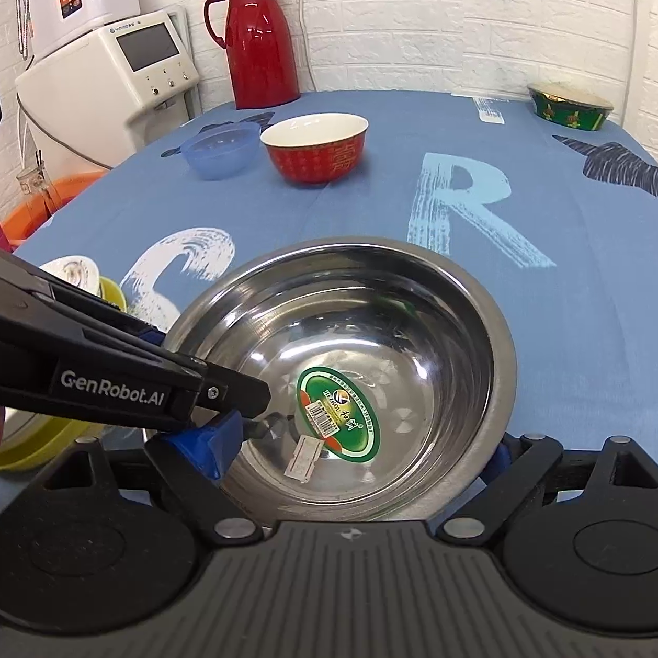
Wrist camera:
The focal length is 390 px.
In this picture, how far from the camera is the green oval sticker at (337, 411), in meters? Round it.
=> 0.16 m
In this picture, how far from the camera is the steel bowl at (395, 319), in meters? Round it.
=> 0.17 m
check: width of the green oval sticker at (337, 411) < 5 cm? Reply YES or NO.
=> YES
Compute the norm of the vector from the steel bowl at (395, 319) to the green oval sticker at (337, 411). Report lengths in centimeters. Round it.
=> 5 cm
